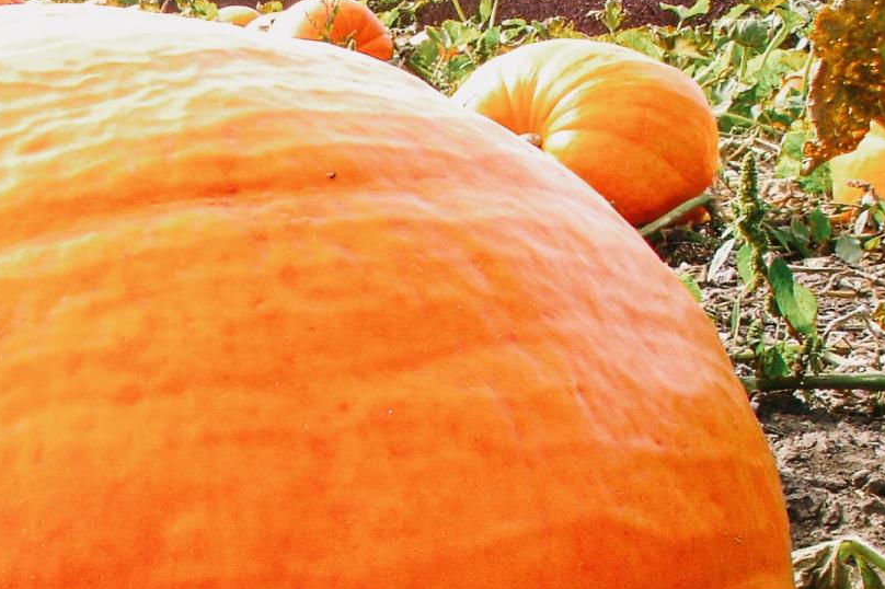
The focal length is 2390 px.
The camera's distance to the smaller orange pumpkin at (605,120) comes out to 3.2 metres.
